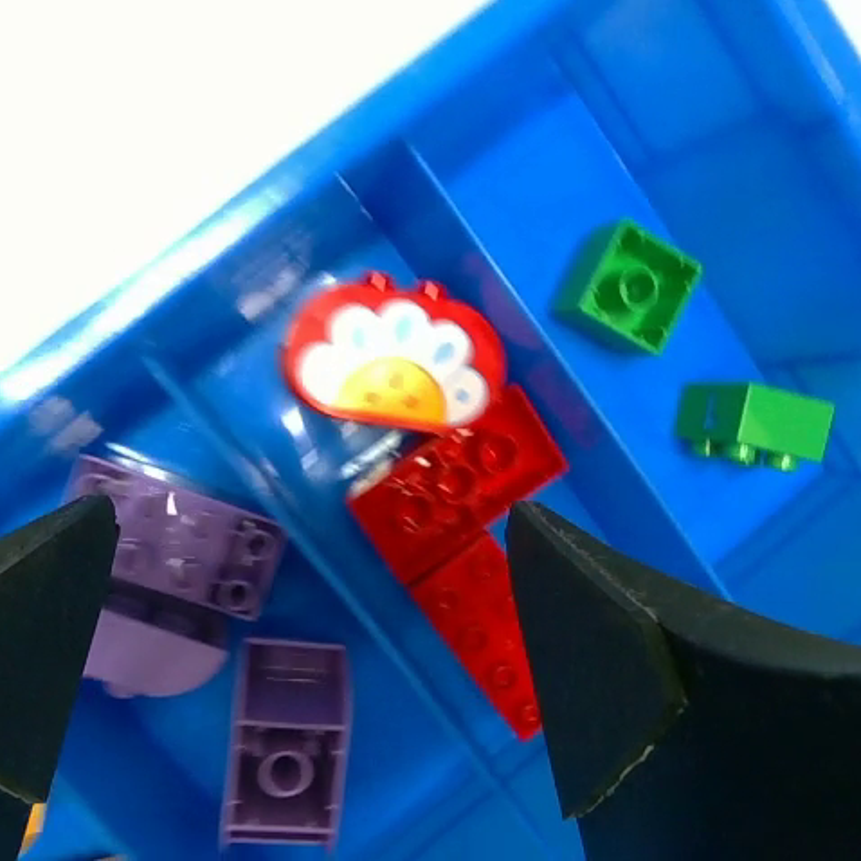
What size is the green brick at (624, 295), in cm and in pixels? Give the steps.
Real span ≈ 3.5 cm
Edges: (601, 340), (655, 236)
Span in pixels = sqrt((655 - 601)^2 + (340 - 236)^2) = 117 px
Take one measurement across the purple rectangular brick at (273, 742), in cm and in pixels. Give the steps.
Real span ≈ 3.1 cm
Edges: (233, 738), (345, 750)
Span in pixels = sqrt((345 - 233)^2 + (750 - 738)^2) = 113 px
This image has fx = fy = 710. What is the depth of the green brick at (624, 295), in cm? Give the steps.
Depth = focal length * real span / span in pixels = 710 * 3.5 / 117 = 21.2 cm
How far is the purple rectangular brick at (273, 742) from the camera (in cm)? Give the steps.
Depth = focal length * real span / span in pixels = 710 * 3.1 / 113 = 19.5 cm
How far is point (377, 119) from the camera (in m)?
0.15
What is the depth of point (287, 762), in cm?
19.7
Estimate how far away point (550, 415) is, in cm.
21.1
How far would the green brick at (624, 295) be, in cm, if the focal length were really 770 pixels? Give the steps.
Depth = focal length * real span / span in pixels = 770 * 3.5 / 117 = 23.0 cm
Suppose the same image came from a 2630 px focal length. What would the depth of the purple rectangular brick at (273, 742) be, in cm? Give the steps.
Depth = focal length * real span / span in pixels = 2630 * 3.1 / 113 = 72.2 cm
